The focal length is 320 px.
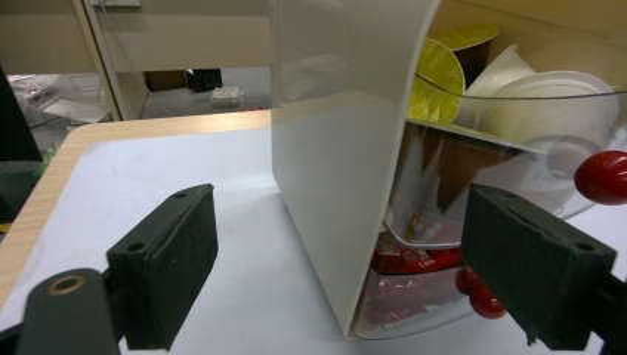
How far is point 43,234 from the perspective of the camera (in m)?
0.241

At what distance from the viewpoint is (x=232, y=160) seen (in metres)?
0.335

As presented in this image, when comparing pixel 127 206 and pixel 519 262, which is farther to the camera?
pixel 127 206

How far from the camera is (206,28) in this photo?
1.368 metres

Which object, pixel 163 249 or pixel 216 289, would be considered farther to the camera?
pixel 216 289

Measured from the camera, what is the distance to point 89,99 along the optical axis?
168.0 cm

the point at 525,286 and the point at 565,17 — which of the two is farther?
the point at 565,17

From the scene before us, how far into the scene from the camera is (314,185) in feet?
0.597

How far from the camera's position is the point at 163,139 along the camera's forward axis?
35.6 centimetres

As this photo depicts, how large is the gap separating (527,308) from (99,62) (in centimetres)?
165.5

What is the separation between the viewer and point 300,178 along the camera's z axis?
0.665 ft

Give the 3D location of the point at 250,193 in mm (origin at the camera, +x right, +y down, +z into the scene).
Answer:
(-56, 15, 294)

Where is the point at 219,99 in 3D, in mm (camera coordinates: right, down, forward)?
(-538, -449, 1863)

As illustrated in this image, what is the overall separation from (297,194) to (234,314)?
8.5cm

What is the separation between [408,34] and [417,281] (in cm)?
11.9

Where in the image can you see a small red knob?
(602, 178)

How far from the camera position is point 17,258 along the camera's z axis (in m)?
0.241

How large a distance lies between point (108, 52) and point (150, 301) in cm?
160.5
